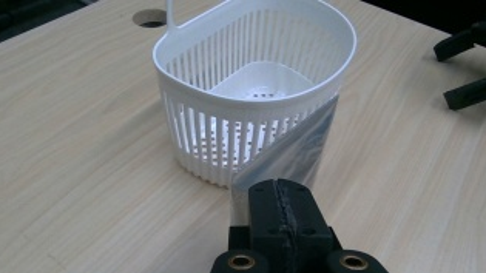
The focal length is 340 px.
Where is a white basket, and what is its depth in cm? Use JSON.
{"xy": [252, 60], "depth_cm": 33.5}
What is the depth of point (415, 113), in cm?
36.2
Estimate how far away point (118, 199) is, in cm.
26.8
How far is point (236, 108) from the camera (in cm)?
20.1
